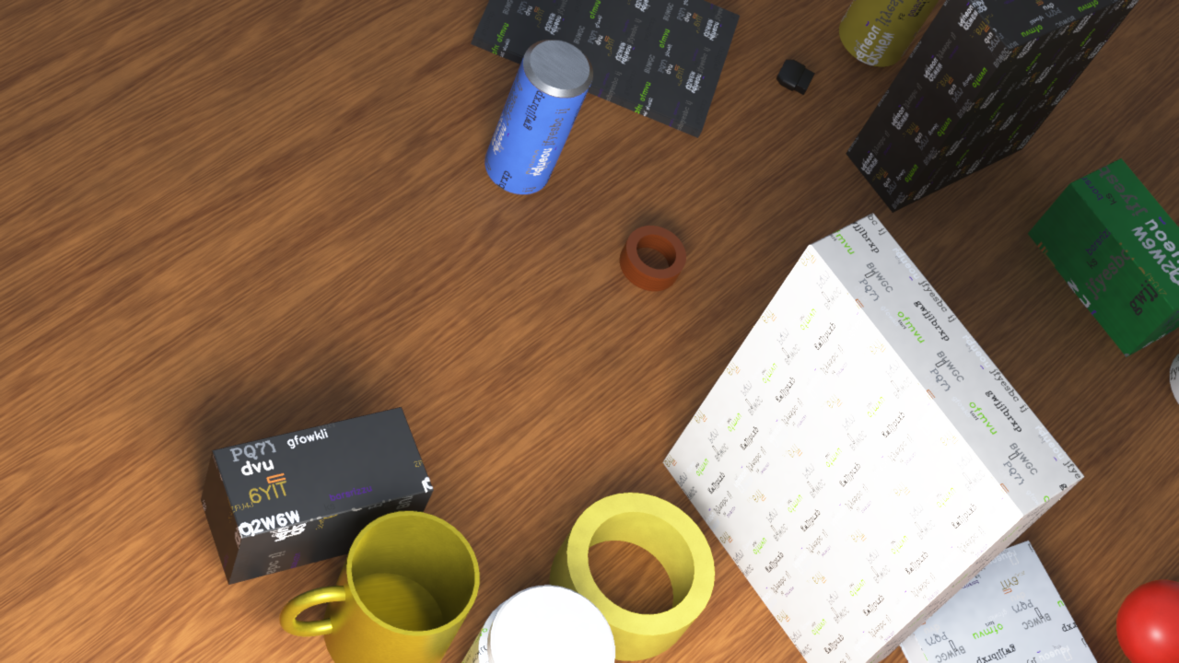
estimated depth of the plug located at 795,76: 162 cm.
the box located at 864,452 distance from viewpoint: 119 cm.
the can located at 538,116 camera depth: 140 cm.
depth margin the spot at pixel 1074,231 over the spot at pixel 859,584: 31 cm.
the spot at pixel 469,653 observed depth: 121 cm.
the spot at pixel 79,418 camera depth: 129 cm.
larger camera distance the spot at pixel 897,191 or the spot at pixel 72,470: The spot at pixel 897,191.
